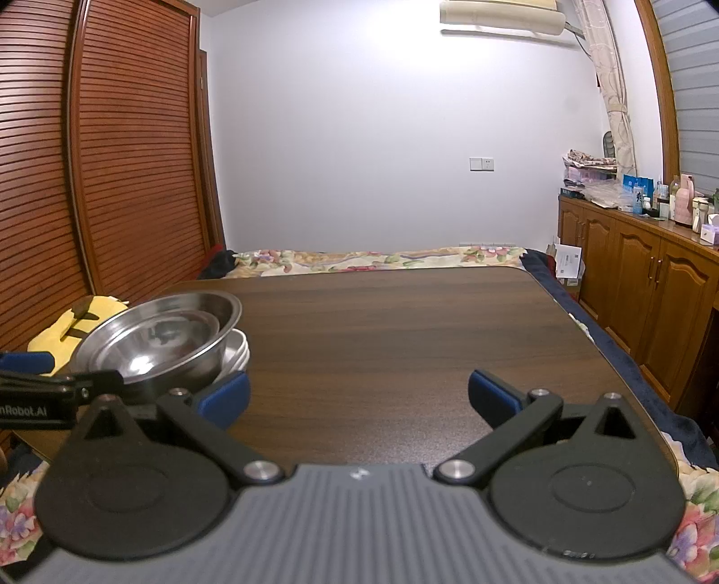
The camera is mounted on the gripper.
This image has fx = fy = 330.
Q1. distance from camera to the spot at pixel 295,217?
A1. The depth is 2.39 m.

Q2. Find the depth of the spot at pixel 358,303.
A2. Approximately 0.46 m.

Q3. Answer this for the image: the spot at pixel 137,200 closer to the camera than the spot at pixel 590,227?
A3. Yes.

